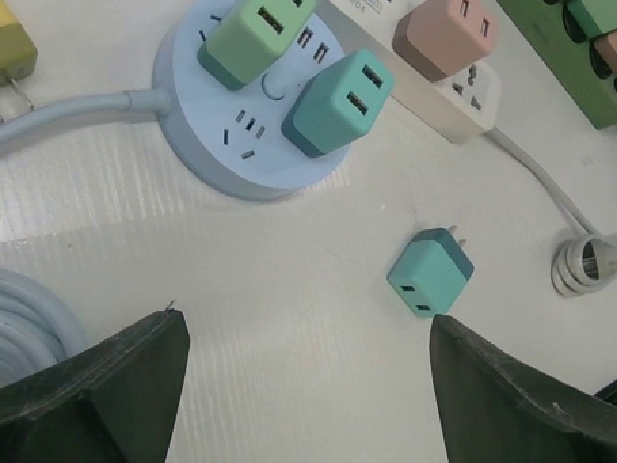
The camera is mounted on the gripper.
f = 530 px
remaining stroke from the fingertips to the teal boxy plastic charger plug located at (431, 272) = 12.1 centimetres
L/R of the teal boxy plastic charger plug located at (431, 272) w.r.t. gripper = right
